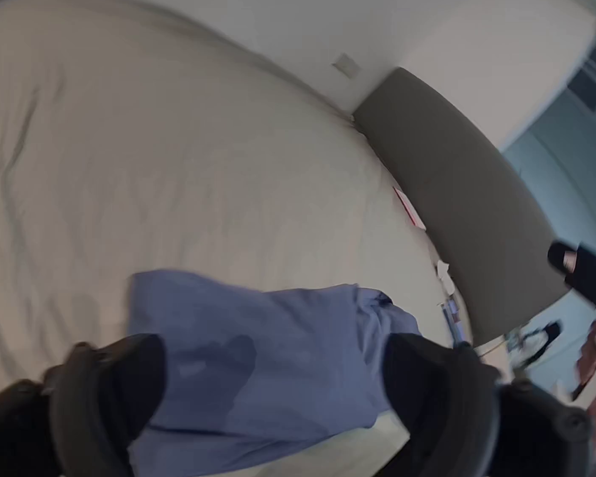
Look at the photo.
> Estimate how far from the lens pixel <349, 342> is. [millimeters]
About 288 millimeters.
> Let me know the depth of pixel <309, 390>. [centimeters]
About 22 centimeters.
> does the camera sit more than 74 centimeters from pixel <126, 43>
Nope.
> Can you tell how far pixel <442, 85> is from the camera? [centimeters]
About 103 centimeters.
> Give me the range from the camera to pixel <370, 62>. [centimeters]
About 117 centimeters.
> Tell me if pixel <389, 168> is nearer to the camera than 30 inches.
Nope.
